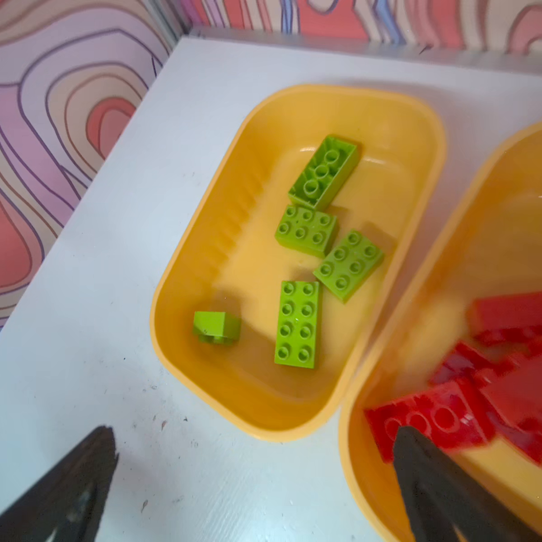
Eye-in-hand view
What translation, sideways and vertical only, points the jaws at the green brick at (329,168)? right: 75 mm, up: 41 mm
how far ahead of the gripper tips is the short green lego at (214,326) along its axis around 150 mm
how far ahead of the gripper tips is the green brick at (329,168) along its axis around 223 mm
Give me the side offset to the short green lego at (214,326), measured from the fingertips. left: 27 mm
